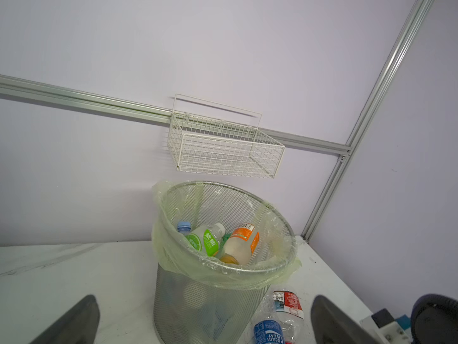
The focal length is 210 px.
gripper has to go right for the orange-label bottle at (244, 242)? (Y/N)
Y

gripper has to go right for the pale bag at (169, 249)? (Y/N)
N

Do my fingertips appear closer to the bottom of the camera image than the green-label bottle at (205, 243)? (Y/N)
Y.

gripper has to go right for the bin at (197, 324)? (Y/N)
N

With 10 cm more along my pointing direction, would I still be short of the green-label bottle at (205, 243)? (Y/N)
Y

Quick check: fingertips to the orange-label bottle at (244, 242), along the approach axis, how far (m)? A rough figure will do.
About 0.27 m, forward only.

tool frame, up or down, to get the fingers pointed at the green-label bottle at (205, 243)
Go down.

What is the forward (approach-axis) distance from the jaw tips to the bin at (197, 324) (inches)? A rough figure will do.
Around 7 in to go.

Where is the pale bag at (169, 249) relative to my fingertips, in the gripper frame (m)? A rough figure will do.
It's 0.06 m left, 0.15 m down and 0.20 m forward.

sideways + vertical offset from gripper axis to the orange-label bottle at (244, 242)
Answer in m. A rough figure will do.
Go 0.07 m right and 0.20 m down.

